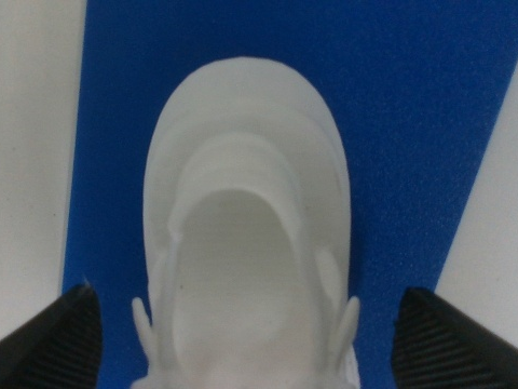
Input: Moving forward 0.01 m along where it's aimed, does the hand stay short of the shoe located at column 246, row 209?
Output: yes
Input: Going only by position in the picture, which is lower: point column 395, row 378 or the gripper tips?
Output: In the picture, point column 395, row 378 appears lower than the gripper tips.
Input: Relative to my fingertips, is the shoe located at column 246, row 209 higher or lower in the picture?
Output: In the picture, the shoe located at column 246, row 209 appears higher than the fingertips.
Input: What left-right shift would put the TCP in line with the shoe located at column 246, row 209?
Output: The side-to-side move that centers the gripper on the shoe located at column 246, row 209 is 0.001 m to the right.
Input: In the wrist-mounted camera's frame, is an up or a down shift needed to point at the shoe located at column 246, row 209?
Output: For the fingers to point right at the shoe located at column 246, row 209, the wrist-cam view says move up.
